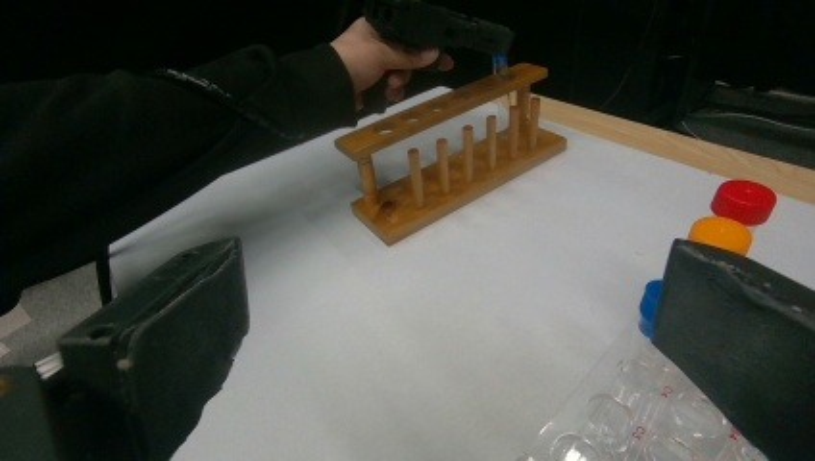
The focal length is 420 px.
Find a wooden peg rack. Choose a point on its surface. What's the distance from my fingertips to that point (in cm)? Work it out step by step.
Where the fingertips would meet: pixel (439, 254), depth ≈ 11.2 cm
Wooden peg rack: pixel (400, 206), depth ≈ 39.6 cm
Ahead = object depth - fingertip depth = 39.6 - 11.2 = 28.4 cm
Right of the fingertips ≈ -1.4 cm
Down from the fingertips ≈ -2.9 cm
Total distance = sqrt(ahead^2 + right^2 + down^2) = sqrt(28.4^2 + (-1.4)^2 + (-2.9)^2) = 28.6 cm
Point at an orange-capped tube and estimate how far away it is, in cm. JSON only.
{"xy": [717, 231], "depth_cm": 16.9}
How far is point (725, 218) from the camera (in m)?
0.18
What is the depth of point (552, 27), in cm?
146.1
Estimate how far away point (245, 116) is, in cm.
32.1
